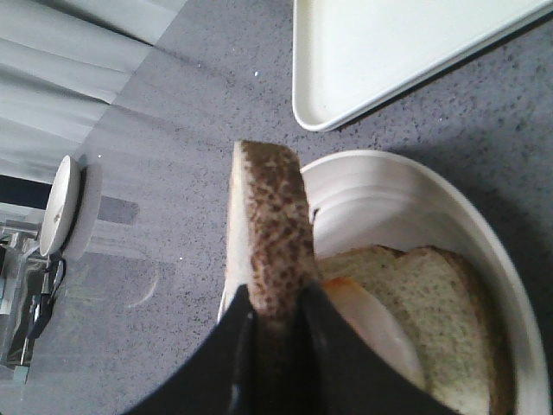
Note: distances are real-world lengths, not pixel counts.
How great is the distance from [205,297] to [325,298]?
25.0 cm

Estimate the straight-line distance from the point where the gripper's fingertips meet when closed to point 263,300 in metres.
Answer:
0.02

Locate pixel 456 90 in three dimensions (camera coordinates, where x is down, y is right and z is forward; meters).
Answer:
(-0.050, 0.085, 0.198)

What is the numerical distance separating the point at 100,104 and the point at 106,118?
1.39 inches

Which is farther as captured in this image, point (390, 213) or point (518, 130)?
point (390, 213)

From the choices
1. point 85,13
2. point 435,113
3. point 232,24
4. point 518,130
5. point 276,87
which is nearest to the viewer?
point 518,130

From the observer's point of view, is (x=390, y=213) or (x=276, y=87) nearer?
(x=390, y=213)

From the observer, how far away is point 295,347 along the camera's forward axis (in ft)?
0.31

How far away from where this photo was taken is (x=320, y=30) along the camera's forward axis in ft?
0.97

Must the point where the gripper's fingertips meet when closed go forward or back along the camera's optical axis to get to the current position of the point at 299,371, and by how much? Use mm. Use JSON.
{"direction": "back", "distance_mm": 22}

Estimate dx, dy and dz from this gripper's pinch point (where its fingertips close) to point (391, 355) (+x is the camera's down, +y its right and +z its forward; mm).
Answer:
(28, 42, 45)

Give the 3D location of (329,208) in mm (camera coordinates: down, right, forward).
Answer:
(6, 31, 234)

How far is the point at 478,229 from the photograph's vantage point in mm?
146

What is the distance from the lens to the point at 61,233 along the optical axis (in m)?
0.83

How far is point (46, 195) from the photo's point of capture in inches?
41.15

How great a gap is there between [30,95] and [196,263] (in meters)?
0.62

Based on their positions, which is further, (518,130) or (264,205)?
(518,130)

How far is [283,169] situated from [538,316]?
10.7 cm

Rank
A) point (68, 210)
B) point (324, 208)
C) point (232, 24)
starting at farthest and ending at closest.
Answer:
point (68, 210) → point (232, 24) → point (324, 208)

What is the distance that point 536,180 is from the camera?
16.1cm

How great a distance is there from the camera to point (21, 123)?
884 mm

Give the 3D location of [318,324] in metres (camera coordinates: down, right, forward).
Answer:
(0.026, 0.009, 0.088)

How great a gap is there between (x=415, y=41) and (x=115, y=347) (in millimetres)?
440

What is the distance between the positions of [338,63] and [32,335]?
878mm

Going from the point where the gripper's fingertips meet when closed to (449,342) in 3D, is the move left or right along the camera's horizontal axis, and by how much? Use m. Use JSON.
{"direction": "right", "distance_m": 0.059}

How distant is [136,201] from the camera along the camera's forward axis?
1.782 ft

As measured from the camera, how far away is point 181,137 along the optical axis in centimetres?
46.2
